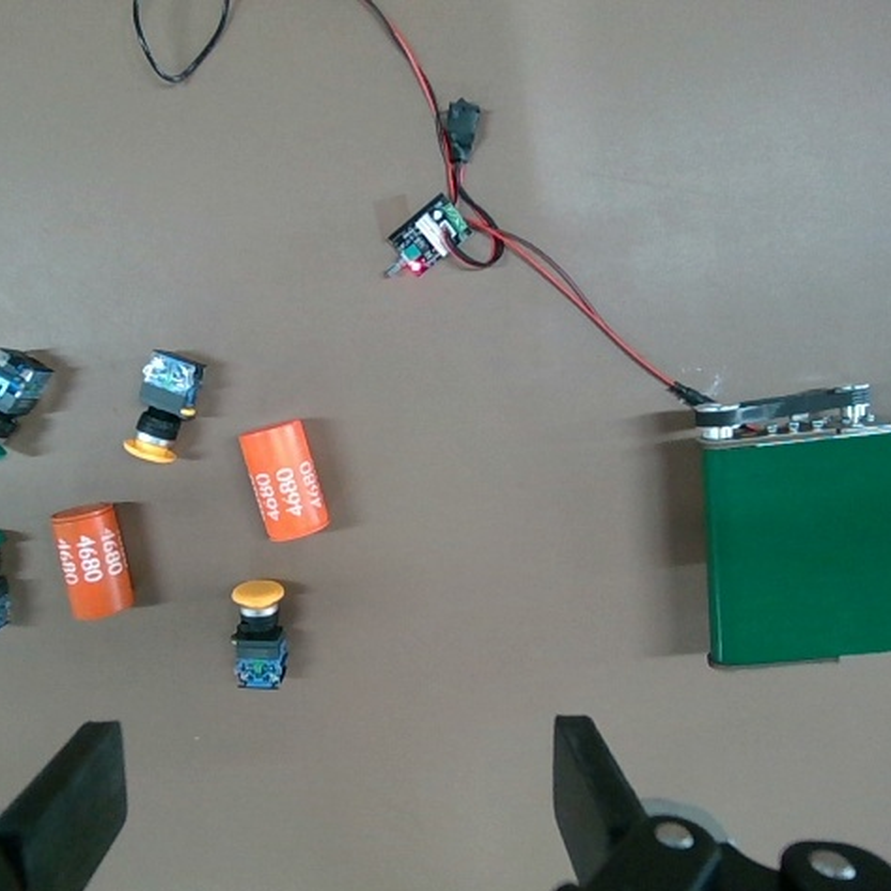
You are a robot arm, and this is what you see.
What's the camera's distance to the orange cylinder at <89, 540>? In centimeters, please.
Roughly 53.2 centimeters

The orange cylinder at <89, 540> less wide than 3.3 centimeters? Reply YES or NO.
NO

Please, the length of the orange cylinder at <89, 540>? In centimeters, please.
Roughly 8.4 centimeters

